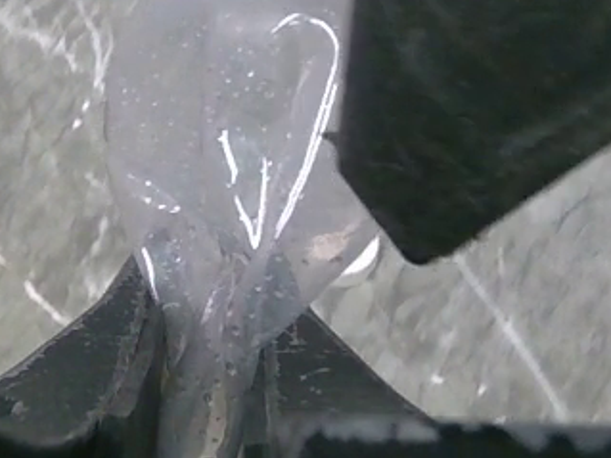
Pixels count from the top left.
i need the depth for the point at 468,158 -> 6.8cm
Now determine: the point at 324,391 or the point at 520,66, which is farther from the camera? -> the point at 324,391
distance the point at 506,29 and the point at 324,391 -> 4.1cm
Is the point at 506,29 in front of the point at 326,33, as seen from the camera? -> yes
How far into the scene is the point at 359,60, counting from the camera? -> 7.1cm
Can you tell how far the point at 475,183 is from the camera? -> 6.9cm
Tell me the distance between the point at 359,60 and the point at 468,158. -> 1.2cm
